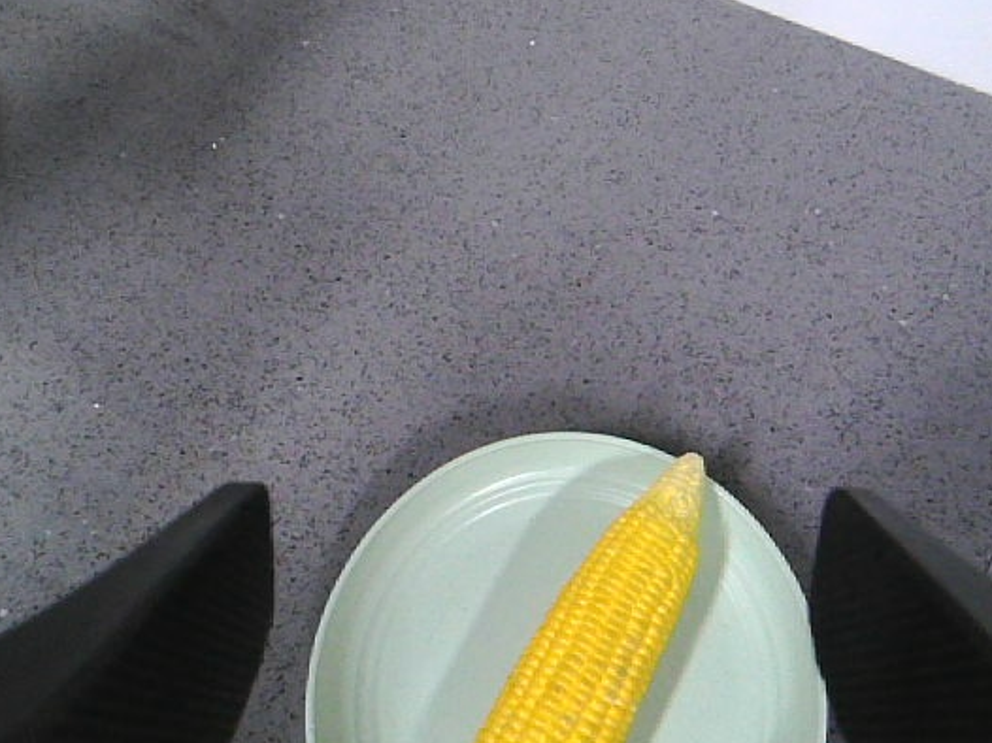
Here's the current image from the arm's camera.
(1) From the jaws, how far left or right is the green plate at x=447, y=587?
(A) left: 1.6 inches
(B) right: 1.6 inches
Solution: A
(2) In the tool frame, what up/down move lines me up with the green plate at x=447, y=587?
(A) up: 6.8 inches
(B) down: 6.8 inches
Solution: B
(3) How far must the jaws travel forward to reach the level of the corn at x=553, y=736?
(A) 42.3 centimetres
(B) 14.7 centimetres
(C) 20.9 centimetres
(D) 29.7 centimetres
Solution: B
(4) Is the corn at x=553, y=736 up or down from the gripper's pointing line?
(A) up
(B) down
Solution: B
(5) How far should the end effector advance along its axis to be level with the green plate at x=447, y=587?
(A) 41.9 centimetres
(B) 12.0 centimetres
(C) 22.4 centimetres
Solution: C
